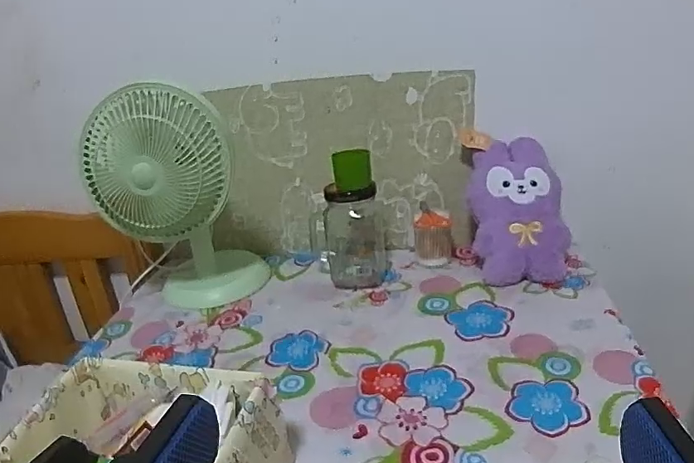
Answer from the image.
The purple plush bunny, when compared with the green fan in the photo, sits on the right.
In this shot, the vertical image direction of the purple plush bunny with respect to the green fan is down.
